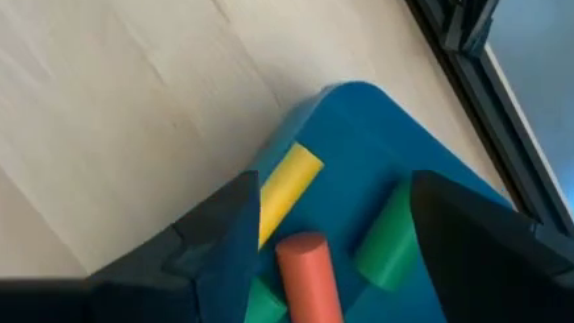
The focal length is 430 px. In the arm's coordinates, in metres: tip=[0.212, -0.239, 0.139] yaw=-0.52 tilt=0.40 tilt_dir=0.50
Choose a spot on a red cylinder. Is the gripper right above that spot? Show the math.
Red cylinder: at (308, 289)
Going straight down, the gripper lands at: (266, 152)
Offset right in the picture ≈ 0.026 m
Offset up in the picture ≈ -0.077 m
Picture right, in the arm's axes = (cos(yaw), sin(yaw)) = (cos(-0.52), sin(-0.52)) = (0.868, -0.497)
Picture up, in the arm's axes = (-sin(yaw), cos(yaw)) = (0.497, 0.868)
Move = offset right × picture right + offset up × picture up = 0.026 × (0.868, -0.497) + (-0.077) × (0.497, 0.868) = (-0.016, -0.080) m
New position = tip + move = (0.212, -0.239) + (-0.016, -0.080) = (0.196, -0.319) m
Distance to move = √((-0.016)² + (-0.080)²) = 0.082 m
Lined up (within 0.02 m)? 0.082 ≥ 0.02, so no
